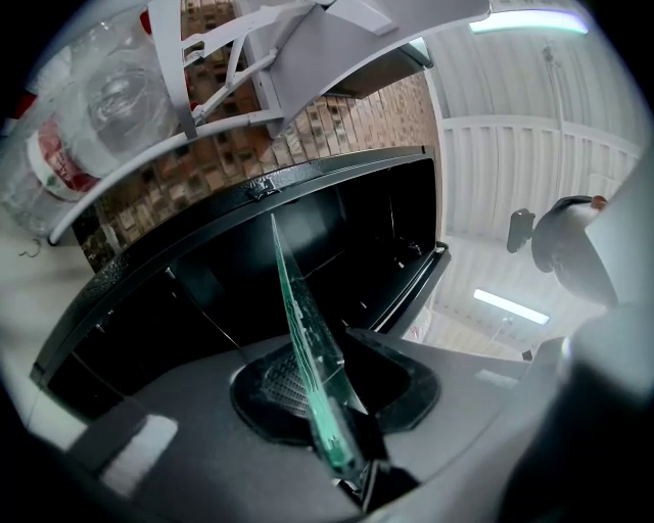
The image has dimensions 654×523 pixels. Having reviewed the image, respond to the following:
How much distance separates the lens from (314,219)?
52.9 centimetres

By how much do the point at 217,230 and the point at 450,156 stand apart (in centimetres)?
250.4

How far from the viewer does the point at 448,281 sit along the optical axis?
2398mm

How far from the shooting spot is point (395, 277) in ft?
1.45

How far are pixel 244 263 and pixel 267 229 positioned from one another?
0.393 feet

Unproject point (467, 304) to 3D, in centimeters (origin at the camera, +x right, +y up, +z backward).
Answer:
(258.6, -91.1, -222.6)

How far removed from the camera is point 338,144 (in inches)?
23.63

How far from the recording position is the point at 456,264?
6.992ft

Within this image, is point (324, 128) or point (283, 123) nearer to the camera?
point (283, 123)

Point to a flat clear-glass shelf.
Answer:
[306,338]

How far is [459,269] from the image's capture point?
2.12 meters

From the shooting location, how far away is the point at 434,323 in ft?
10.13

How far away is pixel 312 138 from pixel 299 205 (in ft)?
1.03

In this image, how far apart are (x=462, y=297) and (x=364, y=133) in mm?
3122

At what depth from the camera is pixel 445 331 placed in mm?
2919

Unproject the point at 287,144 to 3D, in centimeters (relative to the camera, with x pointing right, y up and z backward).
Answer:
(-15.0, 41.1, -48.5)

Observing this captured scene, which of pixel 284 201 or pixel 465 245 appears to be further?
pixel 465 245
